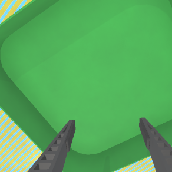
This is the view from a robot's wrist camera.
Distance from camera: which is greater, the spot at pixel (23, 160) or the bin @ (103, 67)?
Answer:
the spot at pixel (23, 160)
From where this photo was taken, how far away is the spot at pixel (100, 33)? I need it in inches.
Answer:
10 in
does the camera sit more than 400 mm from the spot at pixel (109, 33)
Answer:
no
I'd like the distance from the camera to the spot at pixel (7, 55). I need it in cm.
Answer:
29 cm
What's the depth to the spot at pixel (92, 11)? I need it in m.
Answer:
0.24 m
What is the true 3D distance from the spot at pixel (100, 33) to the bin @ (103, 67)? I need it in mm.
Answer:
58 mm
